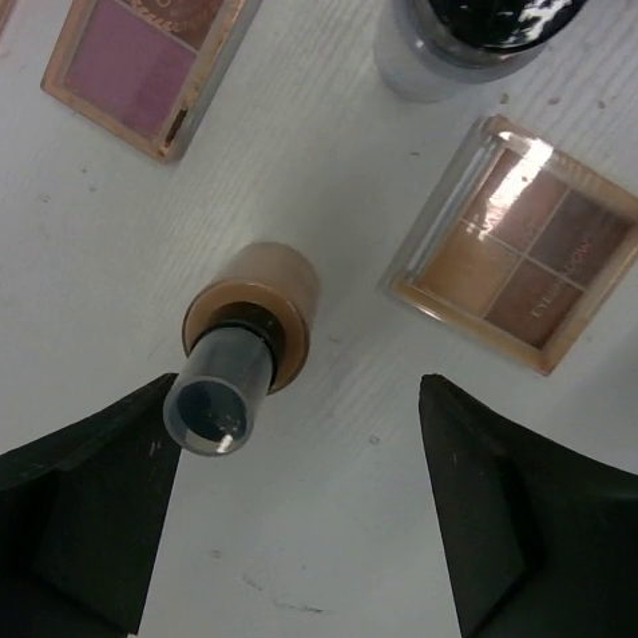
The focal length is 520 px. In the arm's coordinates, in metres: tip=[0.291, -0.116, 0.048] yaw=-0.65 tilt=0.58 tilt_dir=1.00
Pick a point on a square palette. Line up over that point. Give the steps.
Square palette: at (522, 241)
Where the gripper would land: (314, 330)
Gap right in the image ≈ 0.072 m
Gap up in the image ≈ 0.034 m
Image right, in the arm's axes = (cos(yaw), sin(yaw)) = (cos(-0.65), sin(-0.65)) = (0.796, -0.605)
Image up, in the arm's axes = (-sin(yaw), cos(yaw)) = (0.605, 0.796)
Move = gap right × image right + gap up × image up = 0.072 × (0.796, -0.605) + 0.034 × (0.605, 0.796) = (0.078, -0.016) m
Goal = tip + move = (0.291, -0.116) + (0.078, -0.016) = (0.369, -0.132) m
Distance to move = √(0.078² + (-0.016)²) = 0.080 m
Lined up before the move (within 0.02 m)? 0.080 ≥ 0.02, so no
